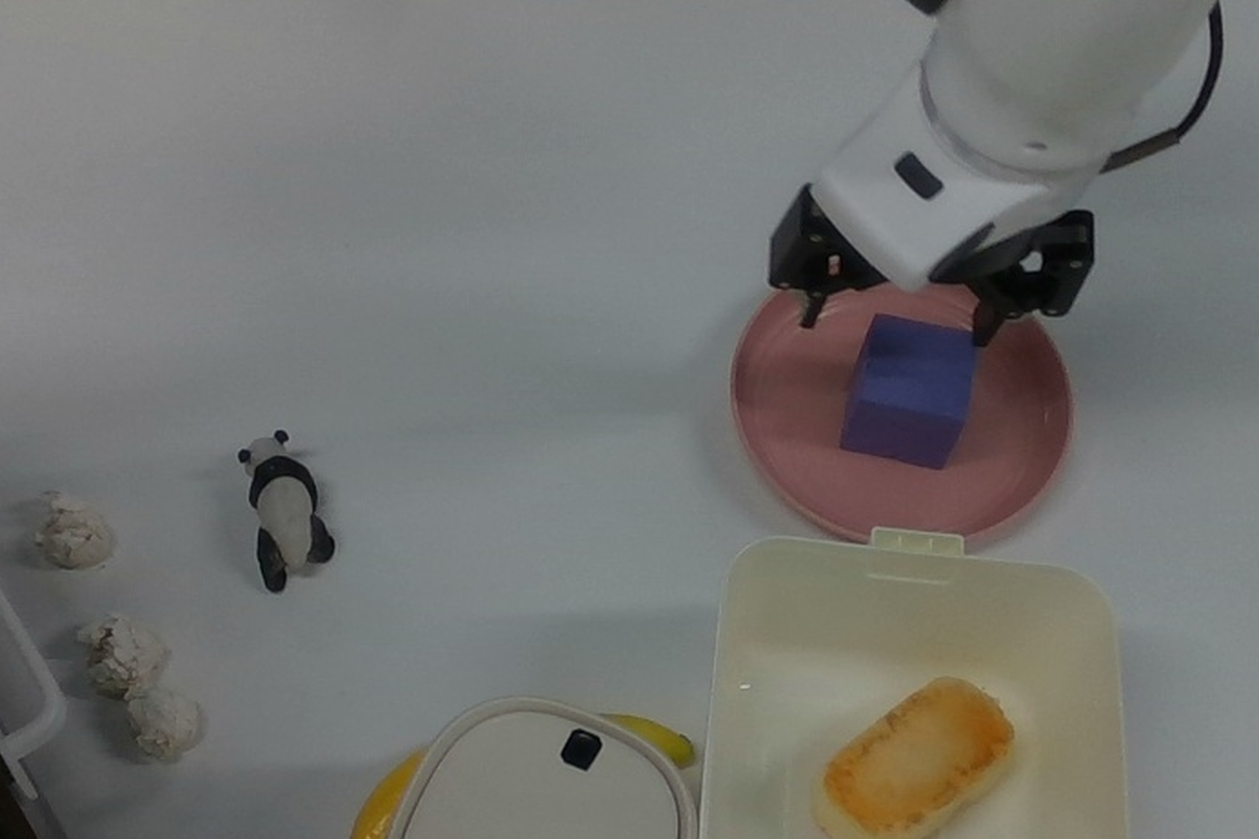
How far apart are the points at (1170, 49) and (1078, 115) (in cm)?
4.1
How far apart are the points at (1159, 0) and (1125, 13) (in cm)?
1.1
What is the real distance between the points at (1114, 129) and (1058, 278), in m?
0.15
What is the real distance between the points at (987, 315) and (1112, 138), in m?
0.21
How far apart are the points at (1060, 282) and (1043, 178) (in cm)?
14.8
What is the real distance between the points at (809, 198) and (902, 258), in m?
0.12
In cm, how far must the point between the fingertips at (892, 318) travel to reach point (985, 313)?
4.8
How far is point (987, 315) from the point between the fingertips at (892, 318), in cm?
4.9
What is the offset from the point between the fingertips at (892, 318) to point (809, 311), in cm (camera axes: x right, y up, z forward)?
-4.7, 0.0, -2.2
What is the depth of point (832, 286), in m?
0.80
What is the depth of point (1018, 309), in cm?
81.1
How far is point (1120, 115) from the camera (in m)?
0.62
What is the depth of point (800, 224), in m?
0.76
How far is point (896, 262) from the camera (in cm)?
65.2
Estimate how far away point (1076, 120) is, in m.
0.61
